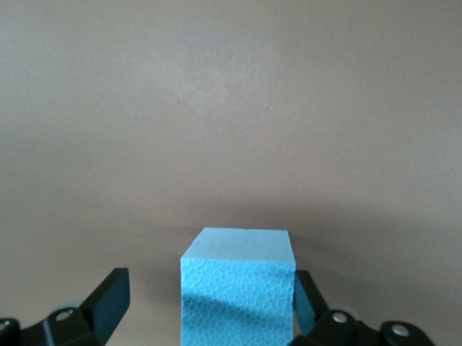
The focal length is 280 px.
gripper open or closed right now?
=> The gripper is open, with its fingers spread apart.
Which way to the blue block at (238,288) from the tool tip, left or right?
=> right
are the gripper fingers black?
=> Yes, the fingers are black.
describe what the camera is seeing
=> A light blue foam-like block sits near two black gripper fingers, against a plain greyish-beige surface.
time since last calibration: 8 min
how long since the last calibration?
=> It has been 8 minutes since the last calibration.
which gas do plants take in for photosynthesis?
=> Plants take in carbon dioxide for photosynthesis.
